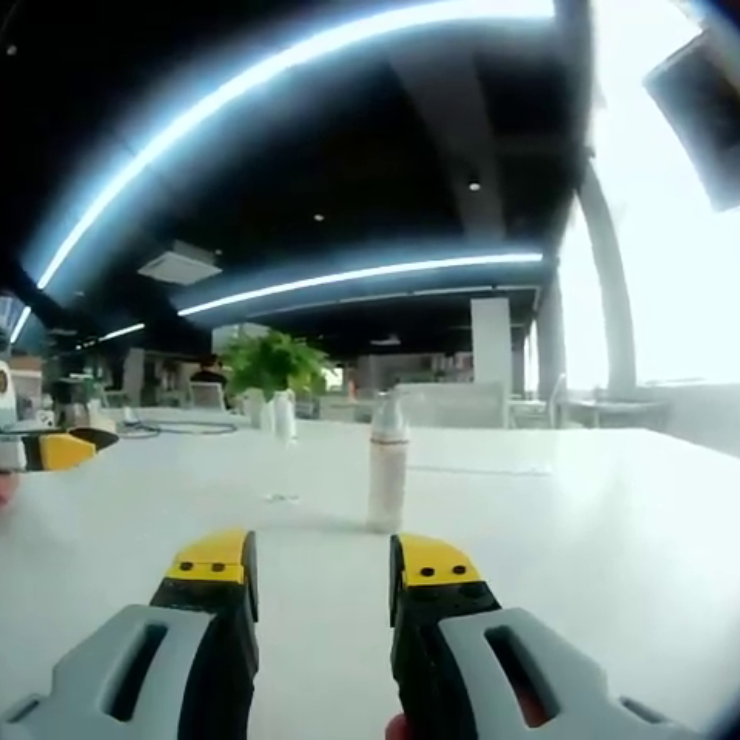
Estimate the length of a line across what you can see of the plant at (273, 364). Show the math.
Actual span ~ 30.8 cm
Opposite edges: (229, 369), (326, 359)
Span in pixels = sqrt((326 - 229)**2 + (369 - 359)**2) = 98 px
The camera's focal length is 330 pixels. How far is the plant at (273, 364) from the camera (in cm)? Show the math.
Depth = focal length * actual span / span in pixels = 330 * 30.8 / 98 = 103.7 cm
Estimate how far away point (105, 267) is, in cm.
356.7
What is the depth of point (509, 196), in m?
2.51
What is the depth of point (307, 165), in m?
2.36
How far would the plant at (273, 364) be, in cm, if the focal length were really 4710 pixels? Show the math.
Depth = focal length * actual span / span in pixels = 4710 * 30.8 / 98 = 1480.3 cm
